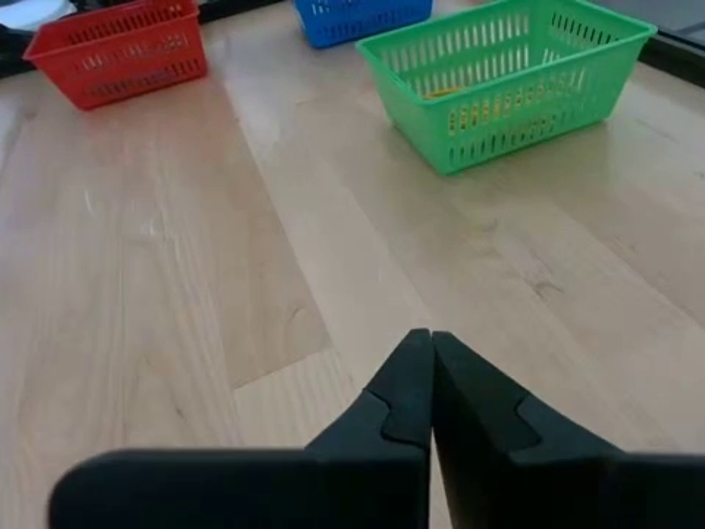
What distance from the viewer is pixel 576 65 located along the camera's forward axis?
0.254 m

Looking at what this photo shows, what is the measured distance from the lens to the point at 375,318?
222 millimetres

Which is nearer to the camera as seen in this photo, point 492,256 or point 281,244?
point 492,256

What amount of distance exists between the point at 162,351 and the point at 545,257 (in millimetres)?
191

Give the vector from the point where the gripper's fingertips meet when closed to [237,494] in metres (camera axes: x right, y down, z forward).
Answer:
(-0.028, -0.002, -0.072)

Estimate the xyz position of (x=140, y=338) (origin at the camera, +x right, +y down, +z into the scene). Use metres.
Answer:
(-0.104, 0.037, 0.242)

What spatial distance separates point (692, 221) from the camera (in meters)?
0.226

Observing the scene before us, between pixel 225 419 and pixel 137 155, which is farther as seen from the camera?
pixel 137 155

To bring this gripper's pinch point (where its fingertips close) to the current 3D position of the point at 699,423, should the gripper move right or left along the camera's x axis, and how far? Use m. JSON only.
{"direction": "right", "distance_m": 0.104}

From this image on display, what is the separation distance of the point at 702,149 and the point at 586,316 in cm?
15.3

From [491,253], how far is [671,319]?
8.5cm

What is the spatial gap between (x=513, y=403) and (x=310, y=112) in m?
0.351

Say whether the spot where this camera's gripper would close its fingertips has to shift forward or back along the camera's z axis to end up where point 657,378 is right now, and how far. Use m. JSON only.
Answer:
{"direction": "forward", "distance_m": 0.065}

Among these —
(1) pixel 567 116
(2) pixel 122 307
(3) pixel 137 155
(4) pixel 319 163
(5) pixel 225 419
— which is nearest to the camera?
(5) pixel 225 419

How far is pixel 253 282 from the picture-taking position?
0.255m

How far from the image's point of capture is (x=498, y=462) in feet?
0.199

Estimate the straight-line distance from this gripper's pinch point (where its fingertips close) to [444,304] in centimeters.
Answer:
11.4

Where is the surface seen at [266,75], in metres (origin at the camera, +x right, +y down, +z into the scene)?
(-0.080, -0.178, 0.456)

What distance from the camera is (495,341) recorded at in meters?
0.200

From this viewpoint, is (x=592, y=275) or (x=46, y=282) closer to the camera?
(x=592, y=275)

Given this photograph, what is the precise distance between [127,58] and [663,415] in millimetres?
484

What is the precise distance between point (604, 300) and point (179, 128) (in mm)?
351

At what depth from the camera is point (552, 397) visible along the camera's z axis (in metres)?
0.176

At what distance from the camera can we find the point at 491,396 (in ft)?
0.234

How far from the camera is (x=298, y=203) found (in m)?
0.299

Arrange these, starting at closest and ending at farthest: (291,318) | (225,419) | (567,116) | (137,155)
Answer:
(225,419) < (291,318) < (567,116) < (137,155)

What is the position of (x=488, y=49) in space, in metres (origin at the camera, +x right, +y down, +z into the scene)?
(0.100, -0.158, 0.341)
